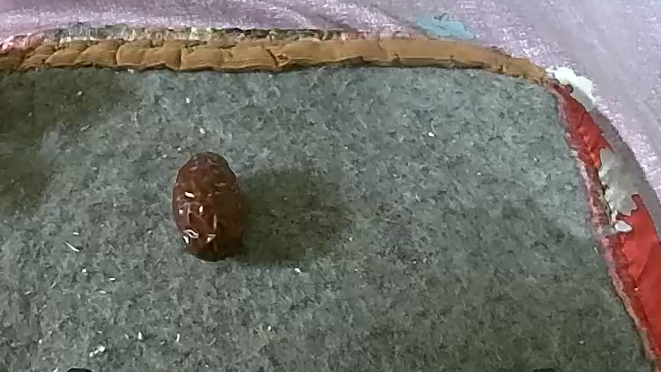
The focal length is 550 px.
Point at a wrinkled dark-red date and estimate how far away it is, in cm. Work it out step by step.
Position in the image: (210, 214)
Edges: (173, 215), (241, 198)
Size in pixels = sqrt((241 - 173)^2 + (215 - 198)^2) = 70 px
True size: about 1.7 cm
Depth = focal length * true size / size in pixels = 550 * 1.7 / 70 = 13.4 cm
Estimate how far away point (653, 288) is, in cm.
12.1
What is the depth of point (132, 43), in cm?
18.0
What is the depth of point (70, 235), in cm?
13.9
